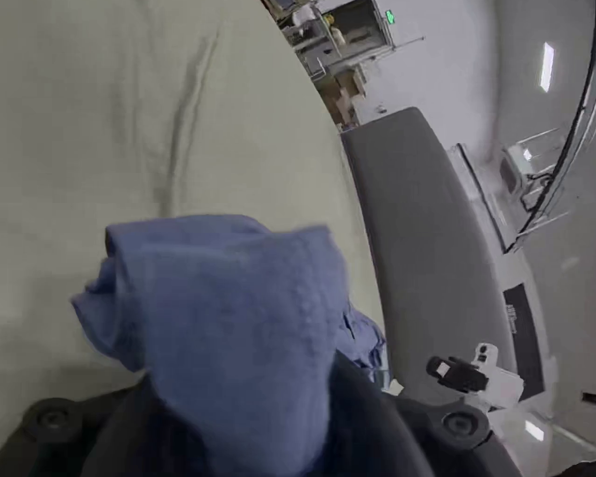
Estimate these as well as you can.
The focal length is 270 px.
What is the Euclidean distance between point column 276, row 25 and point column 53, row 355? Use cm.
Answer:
123.9 centimeters.
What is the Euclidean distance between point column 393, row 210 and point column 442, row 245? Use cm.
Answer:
28.0 centimeters.
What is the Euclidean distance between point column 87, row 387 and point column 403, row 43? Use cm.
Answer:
729.9 centimeters.
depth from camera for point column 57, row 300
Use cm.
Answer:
9.2 centimeters.
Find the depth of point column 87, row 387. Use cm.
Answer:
9.2 centimeters.
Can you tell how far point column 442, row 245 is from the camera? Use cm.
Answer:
101.5 centimeters.
